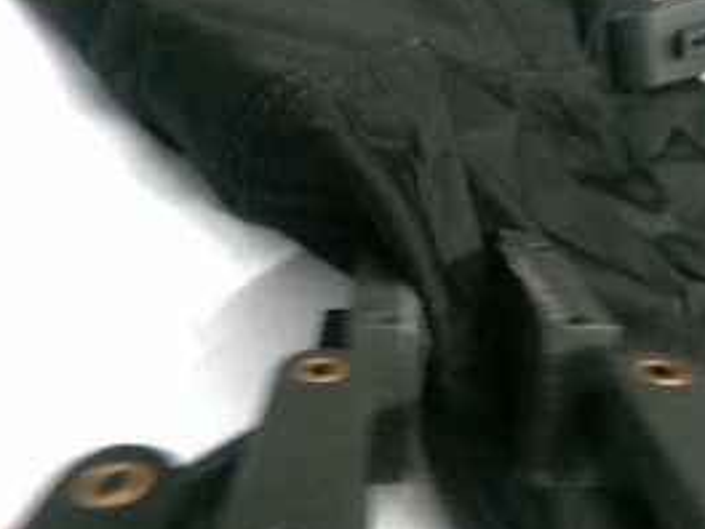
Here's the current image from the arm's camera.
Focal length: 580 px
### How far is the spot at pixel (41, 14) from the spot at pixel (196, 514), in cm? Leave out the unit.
8.1

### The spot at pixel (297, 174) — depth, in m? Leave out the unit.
0.088

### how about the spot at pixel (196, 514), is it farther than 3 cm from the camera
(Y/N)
Y

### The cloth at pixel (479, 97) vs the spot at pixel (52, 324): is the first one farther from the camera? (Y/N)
Y

